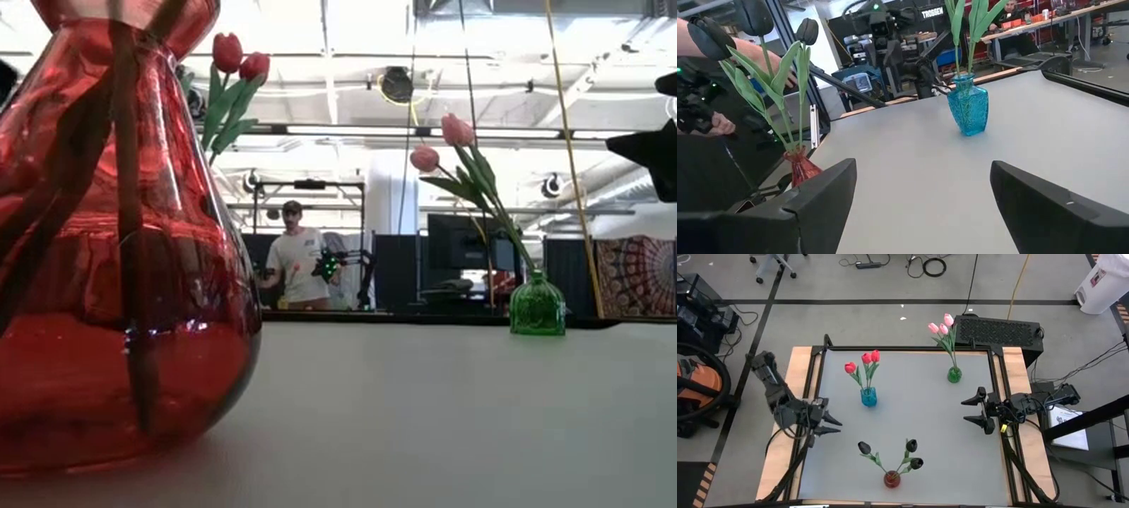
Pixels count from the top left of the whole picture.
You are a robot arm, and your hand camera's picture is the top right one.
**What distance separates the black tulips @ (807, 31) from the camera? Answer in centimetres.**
roughly 39.3 centimetres

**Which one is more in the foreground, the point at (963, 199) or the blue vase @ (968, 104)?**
the point at (963, 199)

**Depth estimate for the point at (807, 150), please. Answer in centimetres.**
roughly 69.1 centimetres

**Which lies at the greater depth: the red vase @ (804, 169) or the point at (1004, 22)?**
the point at (1004, 22)

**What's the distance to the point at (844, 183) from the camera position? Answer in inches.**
roughly 3.5 inches

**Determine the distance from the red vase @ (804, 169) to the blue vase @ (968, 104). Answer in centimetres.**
roughly 34.3 centimetres

